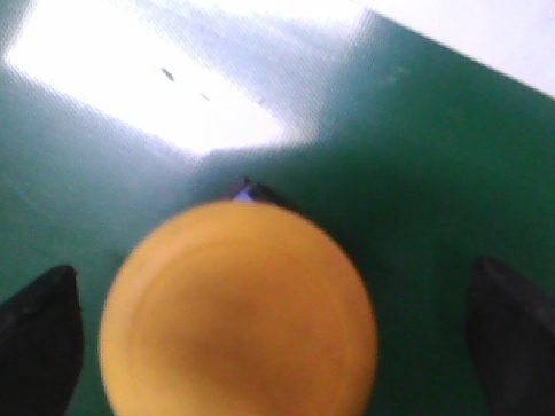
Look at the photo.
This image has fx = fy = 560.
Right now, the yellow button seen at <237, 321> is 2.6cm from the gripper tips.
